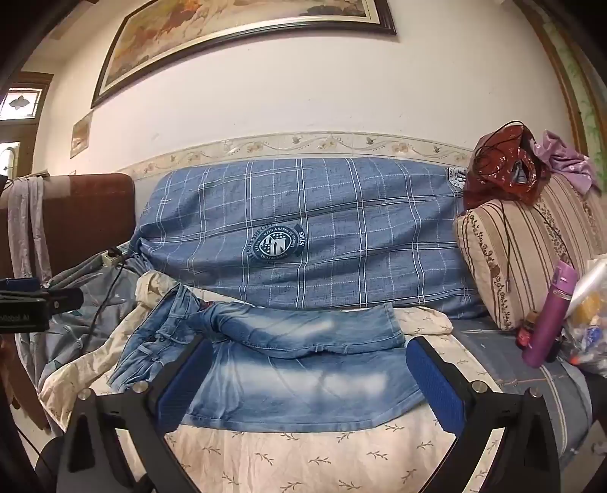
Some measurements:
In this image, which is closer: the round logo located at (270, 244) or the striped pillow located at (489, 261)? the striped pillow
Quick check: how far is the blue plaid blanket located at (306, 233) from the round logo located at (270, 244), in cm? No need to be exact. 10 cm
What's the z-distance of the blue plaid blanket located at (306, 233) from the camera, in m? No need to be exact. 0.62 m
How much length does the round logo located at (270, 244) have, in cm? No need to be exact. 15 cm
